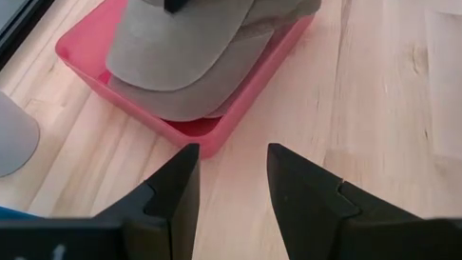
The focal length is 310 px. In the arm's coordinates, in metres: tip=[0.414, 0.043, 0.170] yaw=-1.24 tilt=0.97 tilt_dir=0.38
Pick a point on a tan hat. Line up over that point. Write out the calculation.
Tan hat: at (183, 54)
Where the gripper would land: (237, 252)
Gap right in the image ≈ -0.038 m
Gap up in the image ≈ 0.146 m
Image right, in the arm's axes = (cos(yaw), sin(yaw)) = (cos(-1.24), sin(-1.24)) = (0.325, -0.946)
Image up, in the arm's axes = (-sin(yaw), cos(yaw)) = (0.946, 0.325)
Move = gap right × image right + gap up × image up = -0.038 × (0.325, -0.946) + 0.146 × (0.946, 0.325) = (0.126, 0.083) m
Goal = tip + move = (0.414, 0.043) + (0.126, 0.083) = (0.540, 0.126) m
Distance to move = √(0.126² + 0.083²) = 0.151 m
Lined up before moving (within 0.02 m)? 0.151 ≥ 0.02, so no
